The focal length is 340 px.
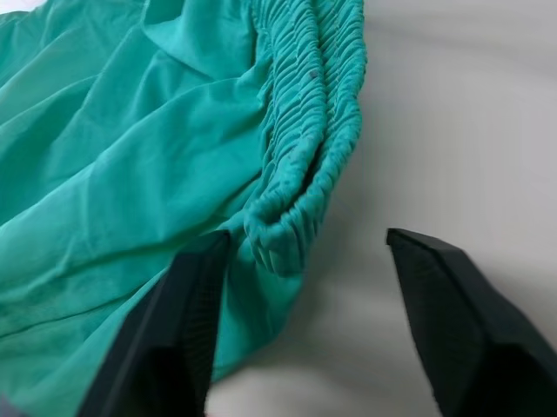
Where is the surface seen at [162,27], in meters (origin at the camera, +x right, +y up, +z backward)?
(-0.058, 0.094, -0.174)

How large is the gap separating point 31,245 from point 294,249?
97 mm

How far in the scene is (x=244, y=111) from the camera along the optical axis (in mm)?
131

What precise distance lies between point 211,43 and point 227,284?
0.115 meters

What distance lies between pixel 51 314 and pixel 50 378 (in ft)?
0.070

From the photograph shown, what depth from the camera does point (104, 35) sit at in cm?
19.4

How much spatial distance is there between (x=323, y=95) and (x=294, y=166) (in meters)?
0.027

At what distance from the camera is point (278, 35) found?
0.407 ft

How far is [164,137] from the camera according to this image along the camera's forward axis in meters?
0.128

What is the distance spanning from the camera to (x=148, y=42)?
0.570 feet

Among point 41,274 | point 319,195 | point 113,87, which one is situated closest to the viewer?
point 319,195

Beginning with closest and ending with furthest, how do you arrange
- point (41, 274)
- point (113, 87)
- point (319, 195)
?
point (319, 195) → point (41, 274) → point (113, 87)

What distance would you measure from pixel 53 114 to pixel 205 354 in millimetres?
154

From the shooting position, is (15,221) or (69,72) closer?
(15,221)

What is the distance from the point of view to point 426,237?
8.6cm

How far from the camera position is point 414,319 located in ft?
0.278

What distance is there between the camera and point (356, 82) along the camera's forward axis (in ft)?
0.309

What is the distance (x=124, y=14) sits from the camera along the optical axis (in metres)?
0.197

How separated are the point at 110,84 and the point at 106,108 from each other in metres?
0.015

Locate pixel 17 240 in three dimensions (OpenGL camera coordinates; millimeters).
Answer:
(-90, -11, -119)

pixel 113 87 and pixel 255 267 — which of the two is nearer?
pixel 255 267

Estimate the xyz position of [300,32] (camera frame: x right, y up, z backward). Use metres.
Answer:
(0.009, 0.059, -0.113)

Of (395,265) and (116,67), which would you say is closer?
(395,265)
